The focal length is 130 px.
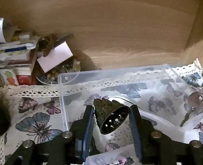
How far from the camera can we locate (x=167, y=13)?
0.332m

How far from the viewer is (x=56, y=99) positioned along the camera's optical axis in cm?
27.6

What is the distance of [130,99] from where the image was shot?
305 millimetres

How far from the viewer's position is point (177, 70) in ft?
1.296

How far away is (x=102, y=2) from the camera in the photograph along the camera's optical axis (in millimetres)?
277

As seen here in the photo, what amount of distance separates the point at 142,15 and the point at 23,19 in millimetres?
310

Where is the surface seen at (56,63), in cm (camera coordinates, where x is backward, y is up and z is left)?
(-26.6, 3.9, 9.4)

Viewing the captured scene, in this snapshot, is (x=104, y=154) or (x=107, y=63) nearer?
(x=104, y=154)

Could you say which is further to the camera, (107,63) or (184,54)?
(184,54)

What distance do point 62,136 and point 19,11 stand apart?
29.6cm

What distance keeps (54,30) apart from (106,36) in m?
0.135

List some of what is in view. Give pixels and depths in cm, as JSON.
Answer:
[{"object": "cloth", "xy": [36, 128], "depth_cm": 21.6}, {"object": "cone", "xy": [112, 119], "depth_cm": 10.5}, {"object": "box", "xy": [69, 87], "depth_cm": 27.7}]

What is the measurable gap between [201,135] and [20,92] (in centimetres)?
40.8

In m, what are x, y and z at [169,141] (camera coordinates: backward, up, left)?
(-0.068, -0.036, -0.040)

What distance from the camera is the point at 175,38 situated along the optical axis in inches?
15.91

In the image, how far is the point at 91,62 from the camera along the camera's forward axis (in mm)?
381

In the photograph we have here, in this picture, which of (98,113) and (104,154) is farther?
(104,154)

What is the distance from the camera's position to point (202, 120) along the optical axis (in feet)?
0.861
